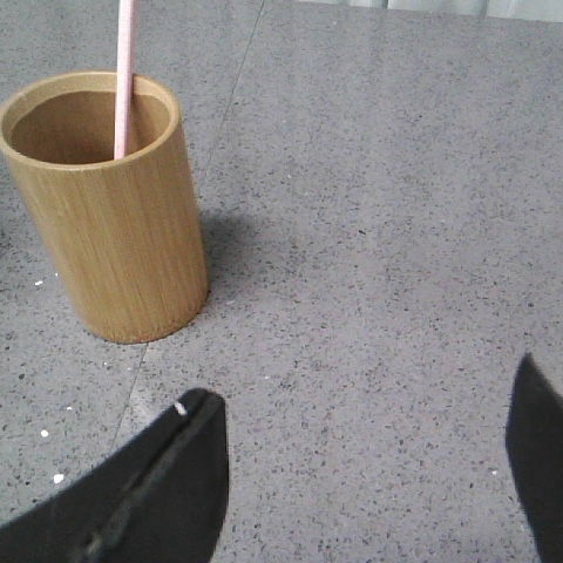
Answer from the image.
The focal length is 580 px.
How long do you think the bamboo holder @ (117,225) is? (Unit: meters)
0.149
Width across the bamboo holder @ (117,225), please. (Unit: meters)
0.077
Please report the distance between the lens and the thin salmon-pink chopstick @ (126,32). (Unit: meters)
0.284
